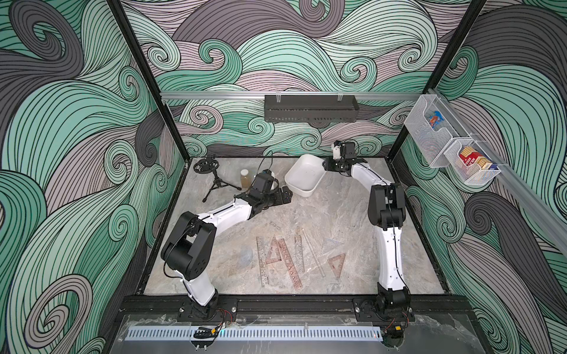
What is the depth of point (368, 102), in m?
1.021
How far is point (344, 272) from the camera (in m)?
0.832
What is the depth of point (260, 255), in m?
0.872
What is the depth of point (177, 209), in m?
1.023
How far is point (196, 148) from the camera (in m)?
1.243
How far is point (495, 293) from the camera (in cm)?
67.5
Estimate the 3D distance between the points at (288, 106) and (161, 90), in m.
0.577
